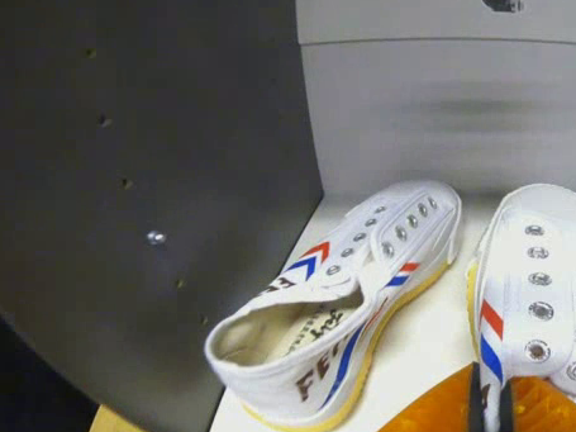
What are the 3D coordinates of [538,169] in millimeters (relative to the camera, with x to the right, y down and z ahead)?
(208, -46, 300)

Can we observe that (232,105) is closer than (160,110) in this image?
No

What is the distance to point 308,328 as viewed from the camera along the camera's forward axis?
214 millimetres

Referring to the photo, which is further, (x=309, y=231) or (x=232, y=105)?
(x=309, y=231)

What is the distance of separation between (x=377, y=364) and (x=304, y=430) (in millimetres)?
63

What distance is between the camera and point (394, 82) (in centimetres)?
30.6

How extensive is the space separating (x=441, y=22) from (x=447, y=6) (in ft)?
0.048

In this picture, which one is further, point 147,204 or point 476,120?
point 476,120

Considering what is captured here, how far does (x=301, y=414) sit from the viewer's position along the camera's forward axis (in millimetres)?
169

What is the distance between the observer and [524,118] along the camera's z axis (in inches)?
10.98

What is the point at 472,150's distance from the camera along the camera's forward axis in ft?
1.027

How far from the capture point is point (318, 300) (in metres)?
0.213

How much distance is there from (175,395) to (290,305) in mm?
88

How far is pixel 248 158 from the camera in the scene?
264 mm

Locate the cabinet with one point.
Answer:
(51,142)

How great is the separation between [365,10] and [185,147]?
0.188 meters

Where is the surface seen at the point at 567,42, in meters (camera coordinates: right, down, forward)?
(0.193, -0.153, 0.230)

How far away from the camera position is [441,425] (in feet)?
0.333
